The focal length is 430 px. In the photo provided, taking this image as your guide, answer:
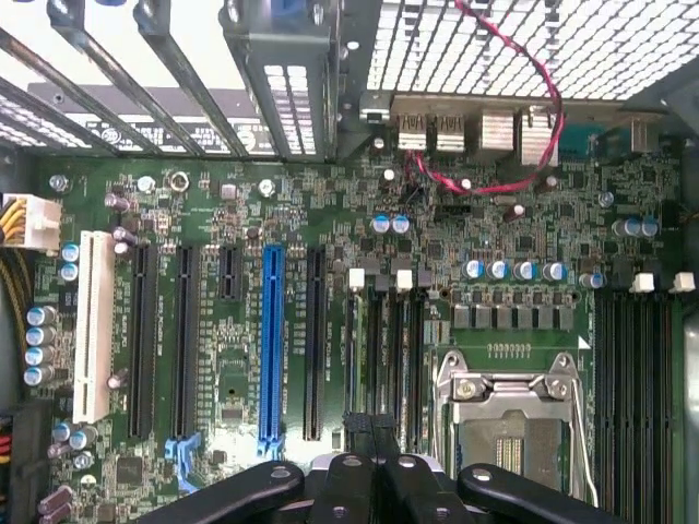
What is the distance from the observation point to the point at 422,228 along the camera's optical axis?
0.705 ft

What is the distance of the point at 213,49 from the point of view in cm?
11.4

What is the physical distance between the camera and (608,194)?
217 millimetres

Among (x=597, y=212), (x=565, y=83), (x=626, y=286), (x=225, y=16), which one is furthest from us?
(x=597, y=212)

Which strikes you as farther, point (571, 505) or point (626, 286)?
point (626, 286)

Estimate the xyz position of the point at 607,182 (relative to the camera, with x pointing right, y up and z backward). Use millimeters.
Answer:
(134, 44, -221)

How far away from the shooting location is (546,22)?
12.9 centimetres

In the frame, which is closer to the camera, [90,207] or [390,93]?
[390,93]

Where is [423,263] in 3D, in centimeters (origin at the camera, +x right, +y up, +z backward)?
(3.7, 0.2, -21.4)

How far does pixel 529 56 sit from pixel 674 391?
19.7 cm

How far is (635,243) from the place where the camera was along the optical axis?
0.220m

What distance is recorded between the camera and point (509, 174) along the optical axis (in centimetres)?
21.0

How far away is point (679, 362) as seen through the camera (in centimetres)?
21.8

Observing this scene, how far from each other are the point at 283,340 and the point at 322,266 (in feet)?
0.134

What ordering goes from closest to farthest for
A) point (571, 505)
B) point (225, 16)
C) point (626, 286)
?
point (571, 505)
point (225, 16)
point (626, 286)

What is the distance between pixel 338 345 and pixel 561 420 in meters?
0.117

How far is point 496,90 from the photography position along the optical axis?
0.576 ft

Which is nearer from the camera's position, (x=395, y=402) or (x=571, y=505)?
(x=571, y=505)

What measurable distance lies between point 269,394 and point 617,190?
8.02 inches

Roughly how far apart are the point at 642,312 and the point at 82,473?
0.937 feet

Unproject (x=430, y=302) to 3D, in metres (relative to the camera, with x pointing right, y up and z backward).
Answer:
(0.041, -0.018, -0.214)

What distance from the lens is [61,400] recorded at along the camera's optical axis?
7.89 inches

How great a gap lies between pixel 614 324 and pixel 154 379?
229 millimetres
